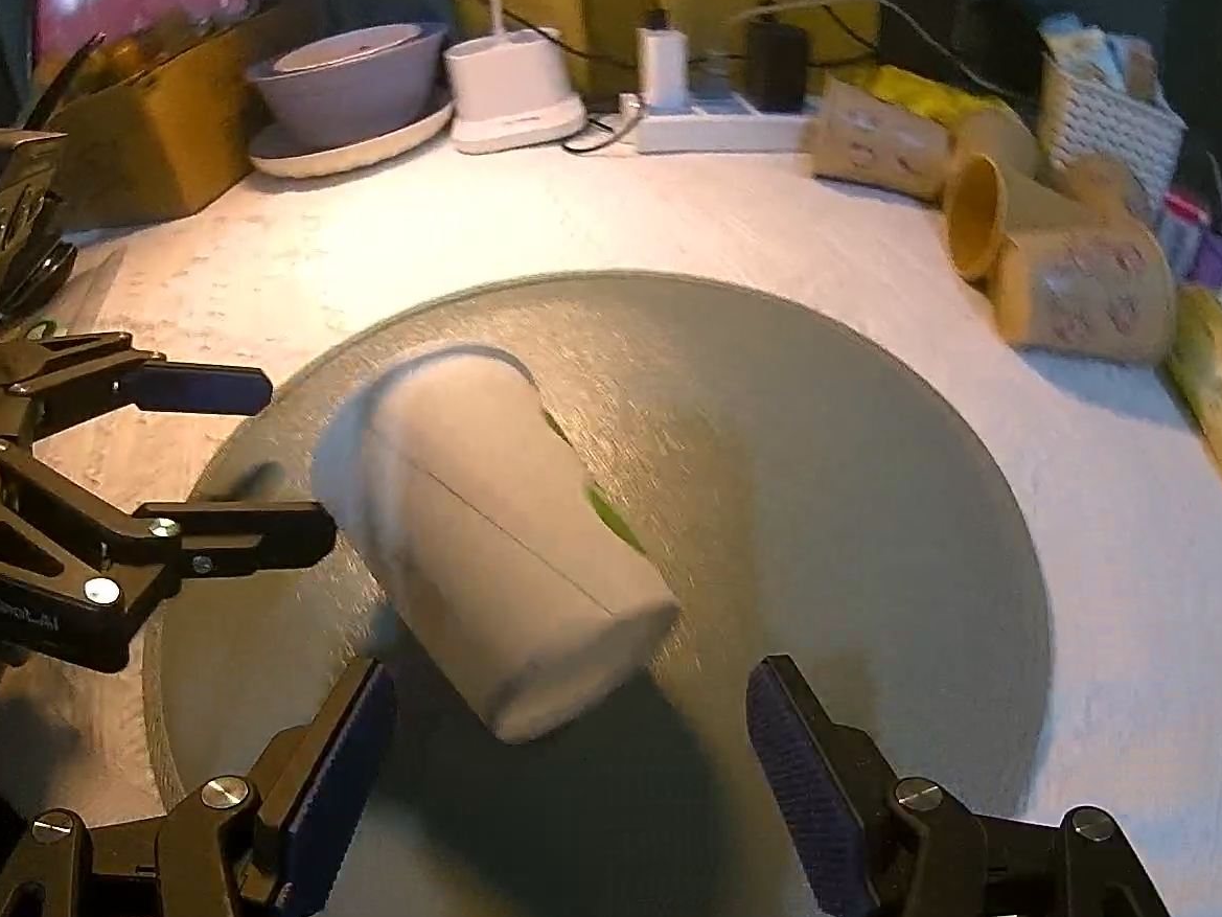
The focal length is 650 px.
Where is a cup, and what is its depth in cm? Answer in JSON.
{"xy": [442, 468], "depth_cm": 14.0}
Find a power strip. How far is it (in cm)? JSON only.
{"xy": [715, 124], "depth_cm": 38.9}
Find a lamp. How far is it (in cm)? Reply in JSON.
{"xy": [512, 87], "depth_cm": 42.6}
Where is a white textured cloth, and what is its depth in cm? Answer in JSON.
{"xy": [442, 219], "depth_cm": 36.0}
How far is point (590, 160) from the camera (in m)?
0.403
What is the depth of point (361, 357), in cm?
27.7
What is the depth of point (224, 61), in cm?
37.8
